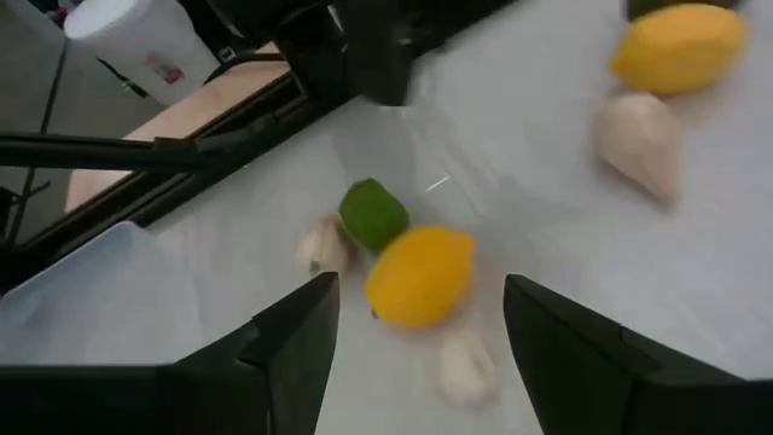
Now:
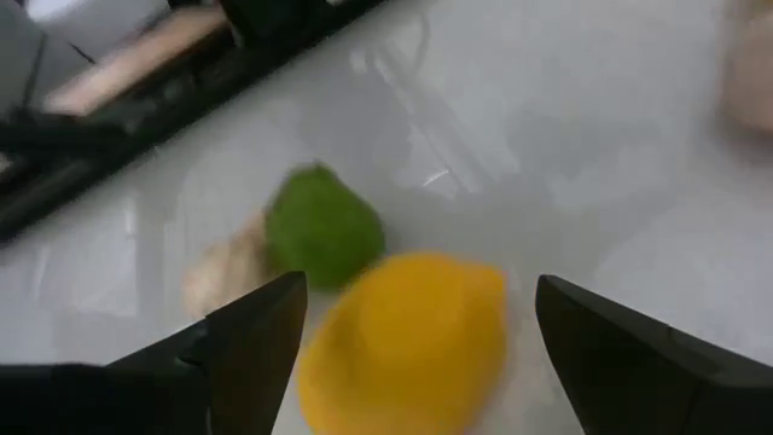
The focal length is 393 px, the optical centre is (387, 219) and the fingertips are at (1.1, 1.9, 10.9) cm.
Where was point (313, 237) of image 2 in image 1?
[370, 220]
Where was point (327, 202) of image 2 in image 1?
[376, 200]
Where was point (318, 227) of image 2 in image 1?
[372, 215]
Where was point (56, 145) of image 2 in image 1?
[161, 163]
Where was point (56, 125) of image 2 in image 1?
[162, 147]
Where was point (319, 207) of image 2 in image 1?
[372, 203]
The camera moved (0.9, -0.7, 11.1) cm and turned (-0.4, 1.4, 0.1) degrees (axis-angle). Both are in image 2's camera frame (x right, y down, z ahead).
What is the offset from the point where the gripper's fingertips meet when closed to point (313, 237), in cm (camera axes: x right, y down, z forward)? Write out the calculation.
Same point in image 1: (370, 220)
Lens distortion: small
Without the rotation = (370, 220) rotated by (0.4, -1.4, -0.1) degrees = (360, 217)
Shift in x = 360 − 313 = 47 px
Pixels from centre = 360 − 387 = -27 px
Depth = (focal length × move right − pixels from centre × move ahead) ÷ shift = (393 × 0.9 − (-27) × 11.1) ÷ 47 = (353.7 − (-299.7)) ÷ 47 = 653.4 ÷ 47 = 13.9 cm
Right of the camera = (x − centre x) × depth ÷ focal length = (313 − 387) × 13.9 ÷ 393 = -2.6 cm
Down from the camera = (y − centre y) × depth ÷ focal length = (237 − 219) × 13.9 ÷ 393 = 0.6 cm
Offset = (right, down, depth) − fingertips = (-2.6, 0.6, 13.9) − (1.1, 1.9, 10.9) = (-3.7, -1.3, 3.0) cm
Between the fingers? no
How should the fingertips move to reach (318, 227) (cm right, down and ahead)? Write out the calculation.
Same point in image 1: (372, 215)
Lens distortion: small
Without the rotation = (372, 215) rotated by (0.4, -1.4, -0.1) degrees = (362, 212)
Shift in x = 362 − 318 = 44 px
Pixels from centre = 362 − 387 = -25 px
Depth = (focal length × move right − pixels from centre × move ahead) ÷ shift = (393 × 0.9 − (-25) × 11.1) ÷ 44 = (353.7 − (-277.5)) ÷ 44 = 631.2 ÷ 44 = 14.3 cm
Right of the camera = (x − centre x) × depth ÷ focal length = (318 − 387) × 14.3 ÷ 393 = -2.5 cm
Down from the camera = (y − centre y) × depth ÷ focal length = (227 − 219) × 14.3 ÷ 393 = 0.3 cm
Offset = (right, down, depth) − fingertips = (-2.5, 0.3, 14.3) − (1.1, 1.9, 10.9) = (-3.6, -1.6, 3.4) cm
Between the fingers? no
